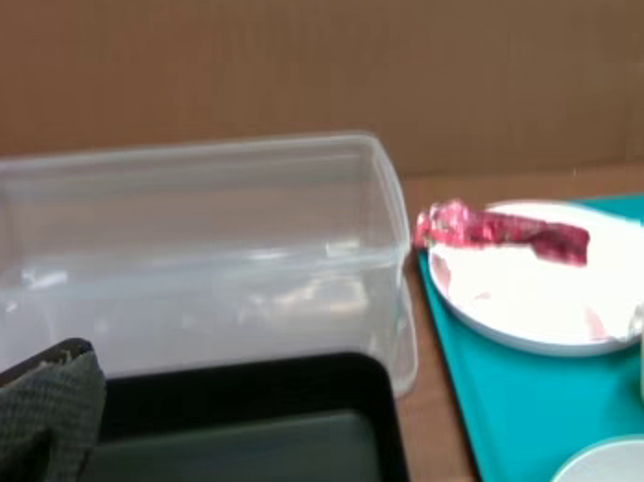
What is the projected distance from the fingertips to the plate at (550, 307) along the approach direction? 26.9 centimetres.
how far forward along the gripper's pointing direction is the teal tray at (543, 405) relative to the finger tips 19.0 centimetres.
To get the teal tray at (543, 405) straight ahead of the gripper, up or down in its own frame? Down.
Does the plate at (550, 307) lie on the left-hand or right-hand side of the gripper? Right.
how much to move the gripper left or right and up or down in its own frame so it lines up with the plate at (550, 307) Right by 11.4 centimetres / down by 21.2 centimetres.
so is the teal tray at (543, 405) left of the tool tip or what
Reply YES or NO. NO.
